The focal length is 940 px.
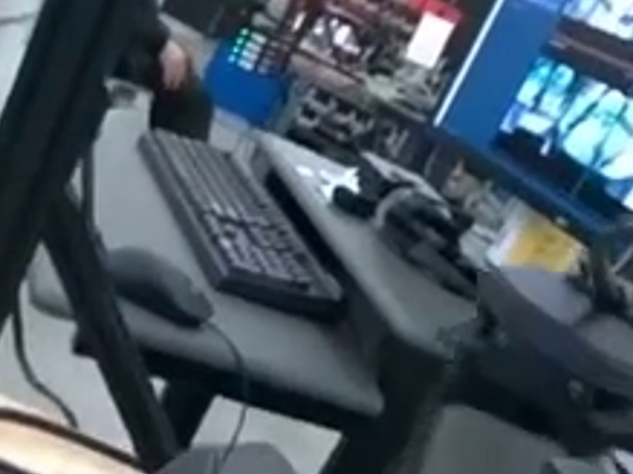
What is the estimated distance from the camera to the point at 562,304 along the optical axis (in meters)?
0.293

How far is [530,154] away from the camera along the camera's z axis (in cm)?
119.2

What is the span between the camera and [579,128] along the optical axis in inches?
44.73

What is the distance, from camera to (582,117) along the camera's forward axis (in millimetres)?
1138

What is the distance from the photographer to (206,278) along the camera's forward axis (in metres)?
0.961

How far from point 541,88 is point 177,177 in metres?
0.469

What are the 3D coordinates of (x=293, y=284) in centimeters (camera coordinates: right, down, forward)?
(-2.5, 5.1, 98.6)

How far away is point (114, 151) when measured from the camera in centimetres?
122.6

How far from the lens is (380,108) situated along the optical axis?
380.8 centimetres

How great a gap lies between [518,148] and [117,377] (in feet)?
2.635

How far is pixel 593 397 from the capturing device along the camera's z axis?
280 mm

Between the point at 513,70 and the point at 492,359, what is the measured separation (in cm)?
103.3

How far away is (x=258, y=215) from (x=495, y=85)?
384 mm

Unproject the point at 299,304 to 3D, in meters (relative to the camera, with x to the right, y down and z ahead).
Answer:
(-0.019, 0.072, 0.984)

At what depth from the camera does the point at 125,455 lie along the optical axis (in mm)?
704

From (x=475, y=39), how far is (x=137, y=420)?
0.962 meters

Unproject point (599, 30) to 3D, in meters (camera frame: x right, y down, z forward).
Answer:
(0.334, -0.242, 1.150)
